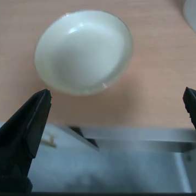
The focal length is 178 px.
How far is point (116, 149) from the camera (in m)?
0.878
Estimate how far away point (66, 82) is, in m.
0.257
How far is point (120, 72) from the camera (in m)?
0.236
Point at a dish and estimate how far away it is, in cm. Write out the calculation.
Location: (83, 51)
Edges: (35, 52), (131, 52)
Apparent span = 131 - 35 = 96 px
True span ≈ 14.3 cm
Depth = focal length · true span / apparent span = 178 · 14.3 / 96 = 26.5 cm
